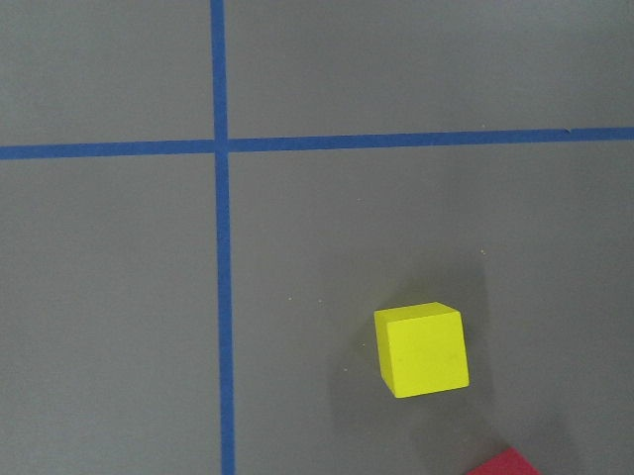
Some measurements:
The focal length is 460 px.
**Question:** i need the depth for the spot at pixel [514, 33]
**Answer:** 0.346 m

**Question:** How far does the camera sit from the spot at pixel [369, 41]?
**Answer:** 0.340 m

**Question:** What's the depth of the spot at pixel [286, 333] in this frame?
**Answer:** 0.334 m

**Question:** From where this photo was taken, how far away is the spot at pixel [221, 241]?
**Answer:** 0.332 m

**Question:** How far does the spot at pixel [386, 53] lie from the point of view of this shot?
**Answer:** 0.341 m

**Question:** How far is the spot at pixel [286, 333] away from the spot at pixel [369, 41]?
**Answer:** 0.224 m

